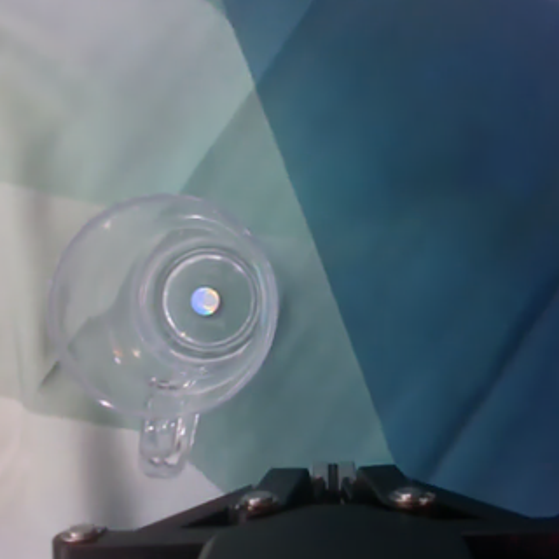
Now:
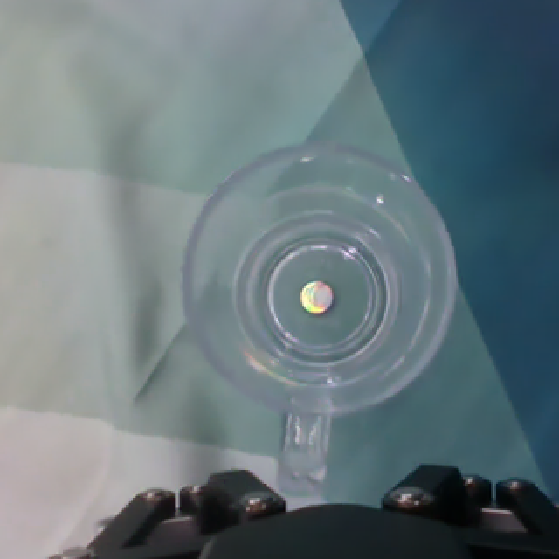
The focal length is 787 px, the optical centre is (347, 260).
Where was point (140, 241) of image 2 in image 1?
[50, 247]
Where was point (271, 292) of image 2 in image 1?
[166, 295]
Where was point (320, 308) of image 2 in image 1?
[208, 310]
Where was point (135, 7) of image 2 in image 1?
[50, 35]
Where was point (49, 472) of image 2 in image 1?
out of view
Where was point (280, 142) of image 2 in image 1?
[176, 162]
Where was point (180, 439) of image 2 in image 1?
[80, 420]
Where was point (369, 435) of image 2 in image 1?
[245, 421]
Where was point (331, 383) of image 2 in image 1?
[212, 376]
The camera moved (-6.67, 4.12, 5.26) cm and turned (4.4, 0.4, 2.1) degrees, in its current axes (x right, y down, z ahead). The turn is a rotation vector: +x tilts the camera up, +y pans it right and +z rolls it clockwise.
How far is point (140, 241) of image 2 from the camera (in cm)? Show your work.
In image 1: (50, 247)
Lens distortion: small
Corrected for the turn = (50, 247) rotated by (-4.4, -0.4, -2.1) degrees = (44, 319)
Disparity in x = 44 - 140 = -96 px
Pixels from centre = 44 - 347 = -303 px
Depth = (focal length × move right - pixels from centre × move ahead) / disparity = (787 × (-6.67) - (-303) × 5.26) / (-96) = (-5249.29 - (-1593.78)) / (-96) = -3655.51 / (-96) = 38.1 cm
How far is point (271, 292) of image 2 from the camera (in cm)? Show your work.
In image 1: (166, 295)
Lens distortion: small
Corrected for the turn = (166, 295) rotated by (-4.4, -0.4, -2.1) degrees = (161, 363)
Disparity in x = 161 - 271 = -110 px
Pixels from centre = 161 - 347 = -186 px
Depth = (focal length × move right - pixels from centre × move ahead) / disparity = (787 × (-6.67) - (-186) × 5.26) / (-110) = (-5249.29 - (-978.36)) / (-110) = -4270.93 / (-110) = 38.8 cm
